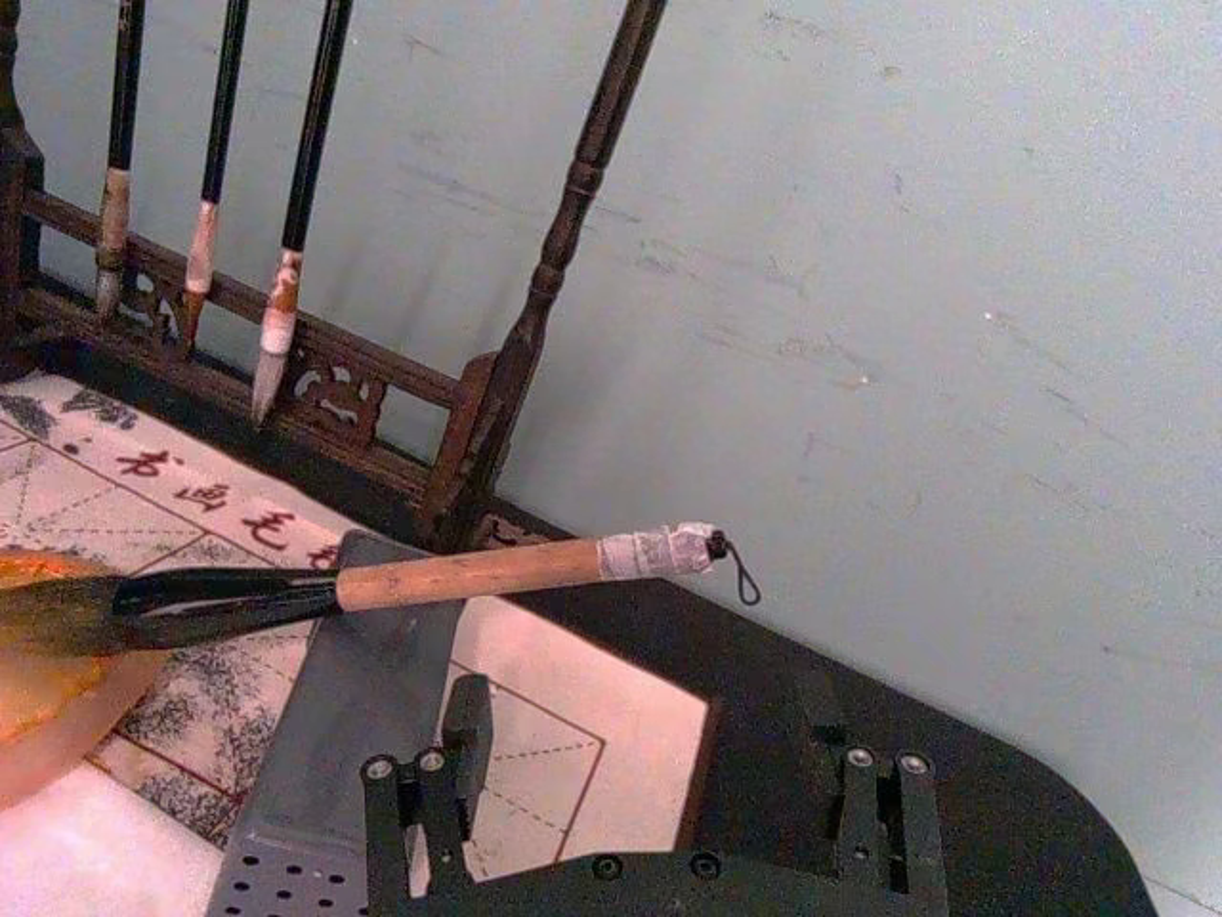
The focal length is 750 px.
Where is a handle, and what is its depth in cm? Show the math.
Location: (663, 553)
Endpoints: (336, 588), (709, 545)
Size in the image = √((709 − 336)² + (588 − 545)²) = 375 px
Real size ≈ 11.2 cm
Depth = focal length × real size / size in the image = 750 × 11.2 / 375 = 22.4 cm
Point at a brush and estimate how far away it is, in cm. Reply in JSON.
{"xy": [281, 300], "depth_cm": 30.3}
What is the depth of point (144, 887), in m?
0.211
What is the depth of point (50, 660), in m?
0.236
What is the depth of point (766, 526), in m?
0.426
